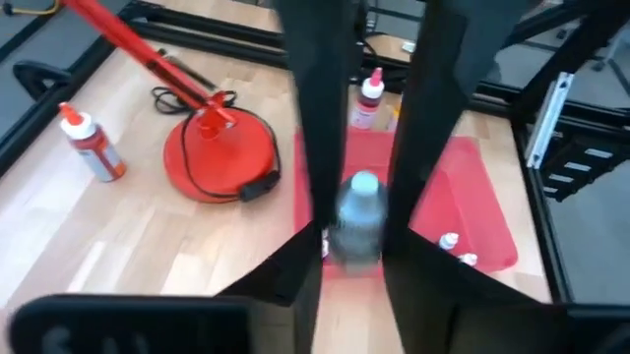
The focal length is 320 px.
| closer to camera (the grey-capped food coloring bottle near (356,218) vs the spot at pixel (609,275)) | grey-capped food coloring bottle near (356,218) |
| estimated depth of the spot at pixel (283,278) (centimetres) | 6.5 |
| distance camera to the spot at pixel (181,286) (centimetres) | 35.3 |
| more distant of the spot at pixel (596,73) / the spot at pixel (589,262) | spot at pixel (596,73) |
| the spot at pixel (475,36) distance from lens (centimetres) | 6.5 |
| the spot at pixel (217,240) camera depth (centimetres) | 38.7 |
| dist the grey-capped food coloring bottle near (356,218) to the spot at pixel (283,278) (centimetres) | 2.7 |
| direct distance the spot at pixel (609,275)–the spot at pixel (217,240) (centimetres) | 172.9 |
